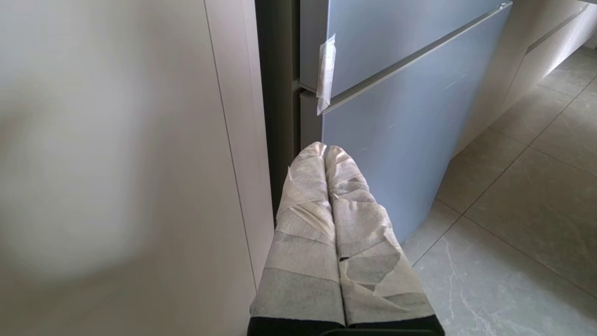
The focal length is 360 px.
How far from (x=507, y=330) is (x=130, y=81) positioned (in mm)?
1205

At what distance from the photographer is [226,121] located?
1.549ft

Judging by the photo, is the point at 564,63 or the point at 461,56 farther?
the point at 564,63

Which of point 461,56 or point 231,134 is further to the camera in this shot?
point 461,56

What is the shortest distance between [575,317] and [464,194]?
0.528 m

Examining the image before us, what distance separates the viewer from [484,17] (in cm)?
72.4

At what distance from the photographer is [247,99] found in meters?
0.481

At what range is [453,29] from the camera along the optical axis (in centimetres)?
65.0

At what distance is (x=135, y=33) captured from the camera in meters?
0.330

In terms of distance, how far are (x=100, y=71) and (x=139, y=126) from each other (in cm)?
7.3

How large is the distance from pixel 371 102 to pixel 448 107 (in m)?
0.366

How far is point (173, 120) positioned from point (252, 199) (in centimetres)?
24.0

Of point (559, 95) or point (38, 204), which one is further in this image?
point (559, 95)

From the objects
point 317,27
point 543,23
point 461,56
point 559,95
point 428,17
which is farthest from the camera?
point 559,95

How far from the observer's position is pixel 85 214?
39.1 cm

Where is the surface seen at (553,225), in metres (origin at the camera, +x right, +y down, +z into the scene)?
(0.948, 0.216, 1.327)

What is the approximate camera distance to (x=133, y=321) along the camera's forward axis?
1.802ft

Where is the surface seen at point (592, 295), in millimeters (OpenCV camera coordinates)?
(935, 407, 1133)

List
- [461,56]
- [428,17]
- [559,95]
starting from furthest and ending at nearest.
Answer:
[559,95] > [461,56] > [428,17]

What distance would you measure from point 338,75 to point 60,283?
0.429 meters

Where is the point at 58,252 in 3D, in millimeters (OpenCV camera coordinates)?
(-270, 95, 390)

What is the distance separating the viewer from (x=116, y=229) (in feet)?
1.420

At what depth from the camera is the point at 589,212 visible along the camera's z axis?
1369 mm
